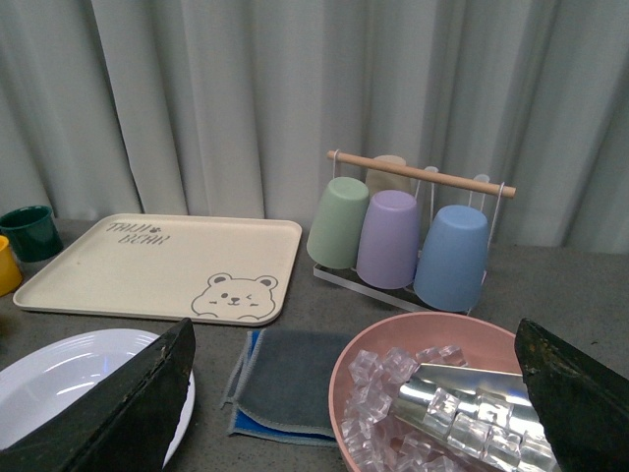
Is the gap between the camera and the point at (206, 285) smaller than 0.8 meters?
Yes
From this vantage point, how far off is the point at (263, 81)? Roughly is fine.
Roughly 0.60 meters
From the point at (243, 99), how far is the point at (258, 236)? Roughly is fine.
Roughly 0.23 meters
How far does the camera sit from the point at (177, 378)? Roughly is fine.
Roughly 0.09 meters
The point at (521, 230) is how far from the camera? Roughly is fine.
Roughly 0.70 meters
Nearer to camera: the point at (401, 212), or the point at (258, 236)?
The point at (401, 212)
